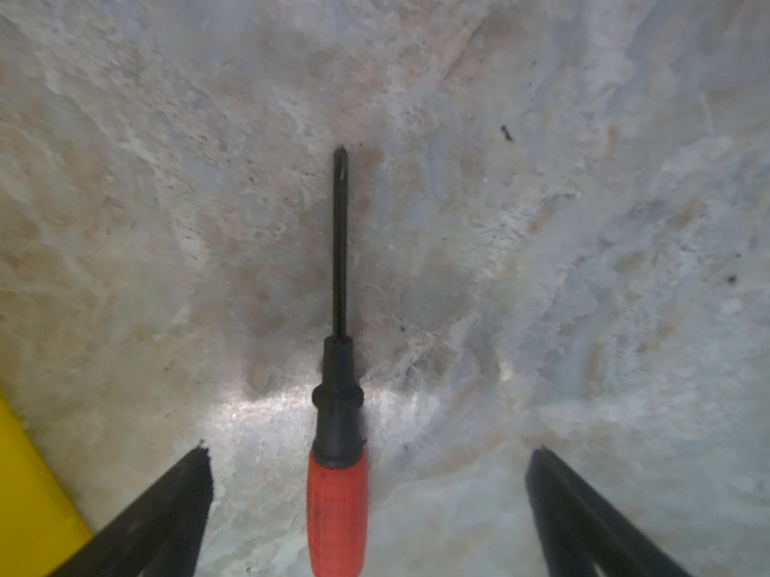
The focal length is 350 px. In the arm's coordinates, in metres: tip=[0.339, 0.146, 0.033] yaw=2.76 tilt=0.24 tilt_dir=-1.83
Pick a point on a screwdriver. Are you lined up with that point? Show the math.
Screwdriver: at (336, 469)
Spot straight below the gripper: (370, 420)
Error right in the image ~ -0.010 m
Error up in the image ~ -0.007 m
Image right, in the arm's axes = (cos(yaw), sin(yaw)) = (cos(2.76), sin(2.76)) = (-0.928, 0.372)
Image up, in the arm's axes = (-sin(yaw), cos(yaw)) = (-0.372, -0.928)
Move = error right * image right + error up * image up = -0.010 * (-0.928, 0.372) + (-0.007) * (-0.372, -0.928) = (0.012, 0.003) m
Goal = tip + move = (0.339, 0.146) + (0.012, 0.003) = (0.351, 0.149) m
Length of the move = sqrt(0.012**2 + 0.003**2) = 0.012 m
Lined up (within 0.02 m)? 0.012 < 0.02, so yes
